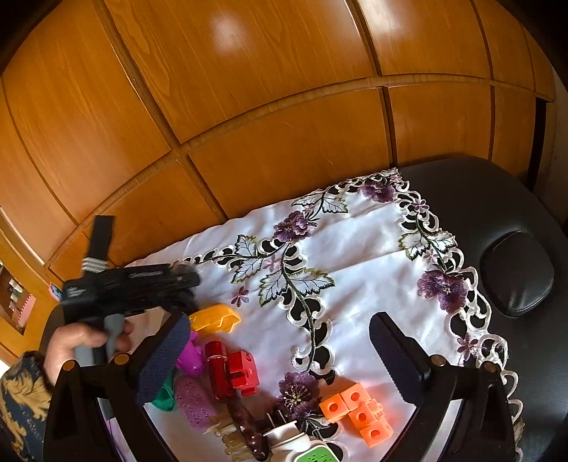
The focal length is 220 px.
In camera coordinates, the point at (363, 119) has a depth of 33.1 centimeters.
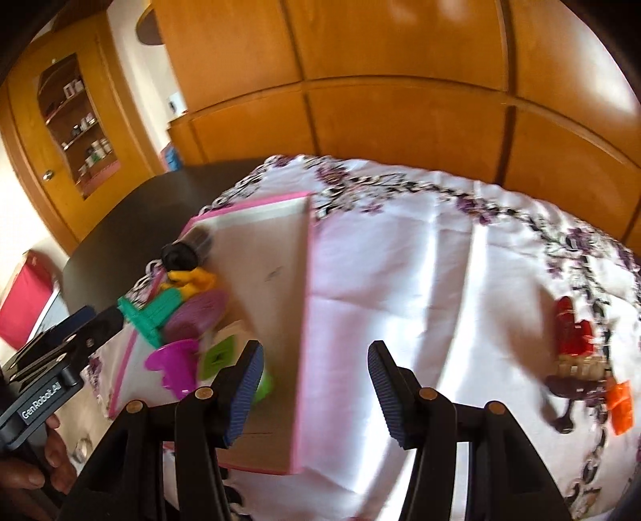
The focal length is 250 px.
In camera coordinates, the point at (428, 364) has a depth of 17.4 centimeters.
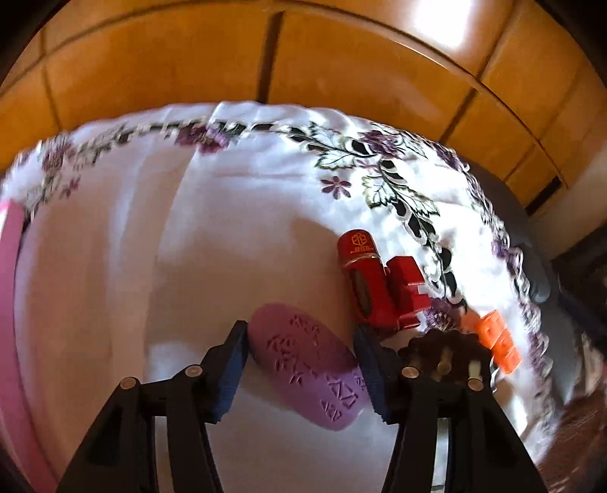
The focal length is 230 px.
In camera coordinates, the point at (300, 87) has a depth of 28.3 centimeters.
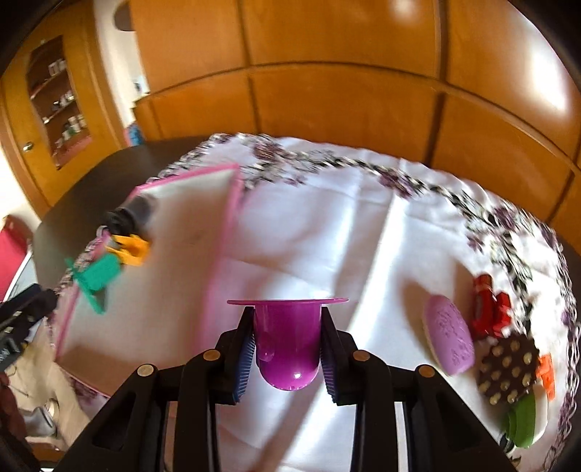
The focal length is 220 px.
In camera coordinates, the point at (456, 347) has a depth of 12.5 centimeters.
